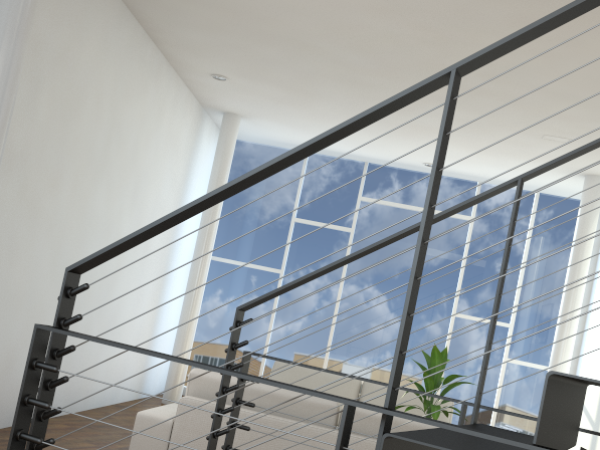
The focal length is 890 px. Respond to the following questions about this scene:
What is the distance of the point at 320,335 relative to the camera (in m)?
8.00

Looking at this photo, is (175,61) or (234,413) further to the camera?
(175,61)

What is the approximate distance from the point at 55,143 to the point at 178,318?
11.7 feet

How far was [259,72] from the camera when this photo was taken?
591 cm

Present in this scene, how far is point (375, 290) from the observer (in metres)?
8.01

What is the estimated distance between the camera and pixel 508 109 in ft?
18.6

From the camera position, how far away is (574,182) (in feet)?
24.0

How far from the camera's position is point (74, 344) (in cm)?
524

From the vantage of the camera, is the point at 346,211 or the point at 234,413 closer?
the point at 234,413

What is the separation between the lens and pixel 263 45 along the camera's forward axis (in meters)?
5.33

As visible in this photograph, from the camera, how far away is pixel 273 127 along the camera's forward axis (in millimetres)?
7449

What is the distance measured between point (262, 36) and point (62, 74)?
4.22ft

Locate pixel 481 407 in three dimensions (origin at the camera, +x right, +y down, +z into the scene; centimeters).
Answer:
(50, 50, 247)

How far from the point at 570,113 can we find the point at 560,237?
2643mm

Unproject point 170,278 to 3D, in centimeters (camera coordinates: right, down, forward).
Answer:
(-106, 44, 723)

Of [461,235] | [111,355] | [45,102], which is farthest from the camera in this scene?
[461,235]

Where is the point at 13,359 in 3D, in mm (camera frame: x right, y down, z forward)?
(-1445, 676, 4379)

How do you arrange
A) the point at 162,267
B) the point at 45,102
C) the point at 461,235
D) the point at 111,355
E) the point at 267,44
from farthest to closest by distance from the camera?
the point at 461,235, the point at 162,267, the point at 111,355, the point at 267,44, the point at 45,102

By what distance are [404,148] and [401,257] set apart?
3.87 feet

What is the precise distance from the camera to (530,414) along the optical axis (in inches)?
305

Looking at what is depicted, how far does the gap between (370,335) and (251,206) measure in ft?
5.23

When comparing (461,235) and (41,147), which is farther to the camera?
(461,235)

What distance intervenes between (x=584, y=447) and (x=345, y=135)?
4480 millimetres
